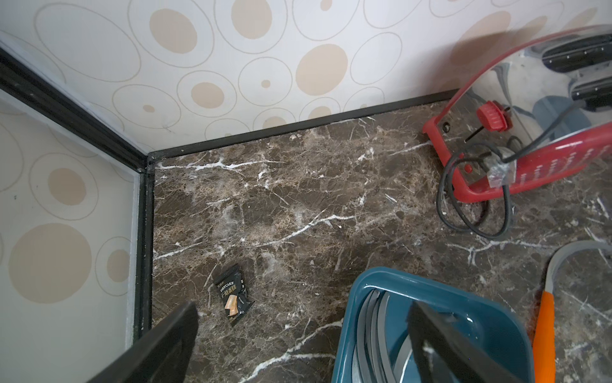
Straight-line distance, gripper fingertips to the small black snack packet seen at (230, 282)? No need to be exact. 12 in
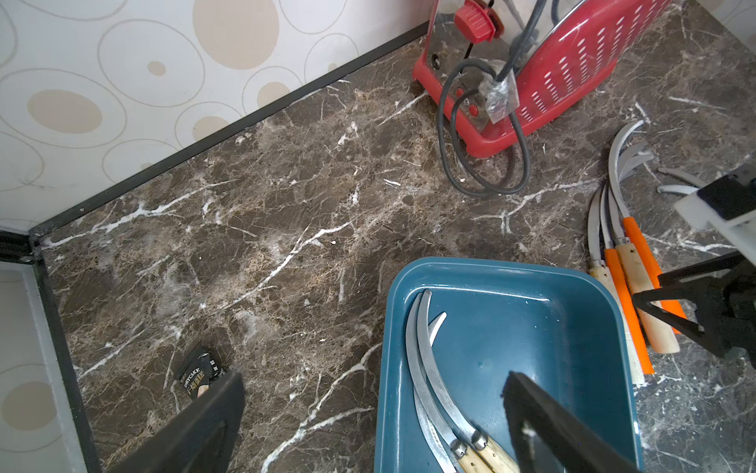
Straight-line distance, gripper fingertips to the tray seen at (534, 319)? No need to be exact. 13 in
